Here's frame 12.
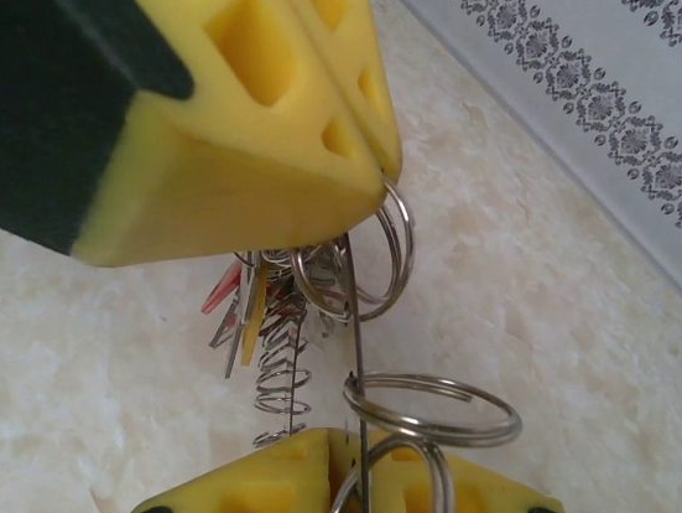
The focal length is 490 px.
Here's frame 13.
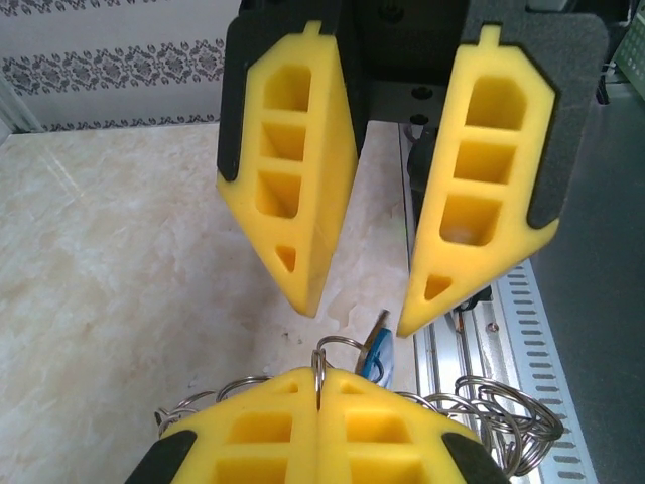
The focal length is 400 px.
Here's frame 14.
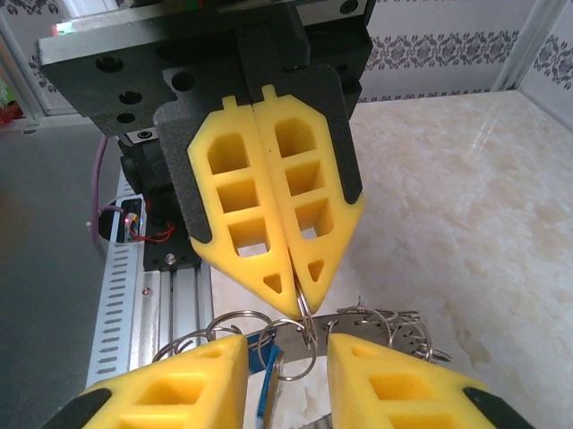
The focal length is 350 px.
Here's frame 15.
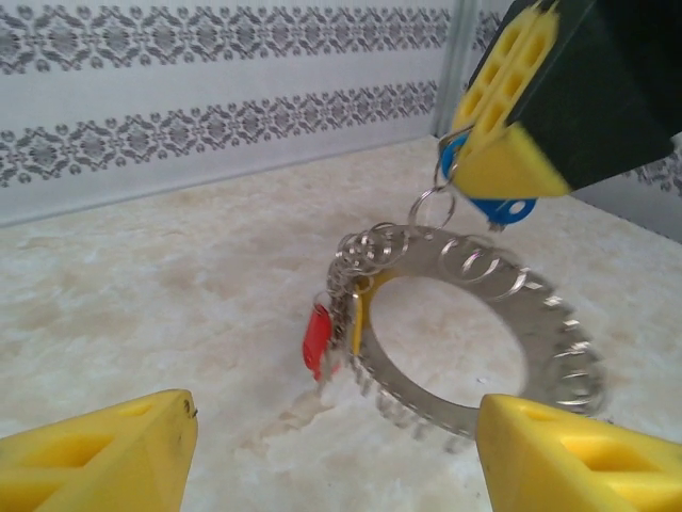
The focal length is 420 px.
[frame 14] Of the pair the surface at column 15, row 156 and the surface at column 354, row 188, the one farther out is the surface at column 15, row 156.
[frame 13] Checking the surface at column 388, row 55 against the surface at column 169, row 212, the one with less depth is the surface at column 388, row 55.
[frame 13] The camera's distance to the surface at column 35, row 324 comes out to 0.455 meters.
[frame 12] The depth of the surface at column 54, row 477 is 0.292 meters.
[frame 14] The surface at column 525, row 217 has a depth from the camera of 0.521 meters.
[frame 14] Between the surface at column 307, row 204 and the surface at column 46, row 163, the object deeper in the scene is the surface at column 46, row 163.
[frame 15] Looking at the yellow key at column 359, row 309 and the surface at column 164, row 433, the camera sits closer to the surface at column 164, row 433.
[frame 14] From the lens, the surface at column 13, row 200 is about 0.508 meters away.
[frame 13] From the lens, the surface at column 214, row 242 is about 0.503 meters away.
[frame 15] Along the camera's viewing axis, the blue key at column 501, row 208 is 0.175 meters out.
